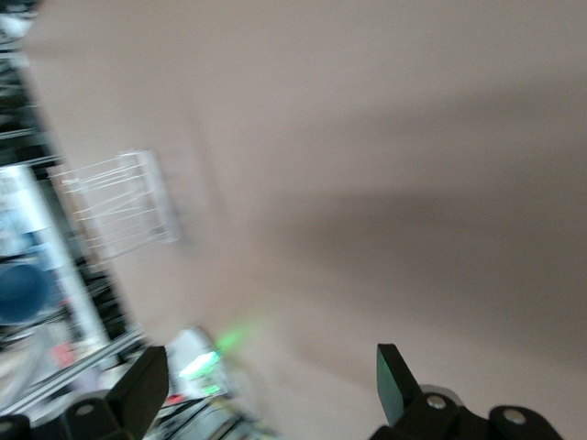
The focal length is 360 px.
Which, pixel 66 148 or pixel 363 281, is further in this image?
pixel 66 148

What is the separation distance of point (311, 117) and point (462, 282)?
0.271 metres

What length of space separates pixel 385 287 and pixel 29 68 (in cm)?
137.8

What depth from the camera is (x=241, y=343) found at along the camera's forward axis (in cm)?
86.5

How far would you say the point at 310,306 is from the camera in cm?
61.5

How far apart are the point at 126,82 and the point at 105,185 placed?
0.381m

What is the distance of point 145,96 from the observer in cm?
73.0

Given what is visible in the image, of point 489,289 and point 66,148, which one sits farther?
point 66,148

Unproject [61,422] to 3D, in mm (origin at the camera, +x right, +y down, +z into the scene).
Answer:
(-66, 57, 99)

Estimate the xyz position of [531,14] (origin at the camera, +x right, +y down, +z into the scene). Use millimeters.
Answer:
(184, -162, 274)

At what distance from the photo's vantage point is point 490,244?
1.193 feet

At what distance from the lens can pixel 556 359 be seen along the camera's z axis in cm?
36.2

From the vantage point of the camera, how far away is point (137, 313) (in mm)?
1441

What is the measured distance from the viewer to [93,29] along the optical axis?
0.775 meters

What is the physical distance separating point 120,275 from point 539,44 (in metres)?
1.474

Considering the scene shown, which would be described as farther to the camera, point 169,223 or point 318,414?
point 169,223

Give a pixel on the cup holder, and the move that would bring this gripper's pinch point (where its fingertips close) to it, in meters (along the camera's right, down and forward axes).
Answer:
[124,206], offset (-0.467, -0.101, 0.821)

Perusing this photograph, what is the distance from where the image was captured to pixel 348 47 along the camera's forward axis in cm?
38.8
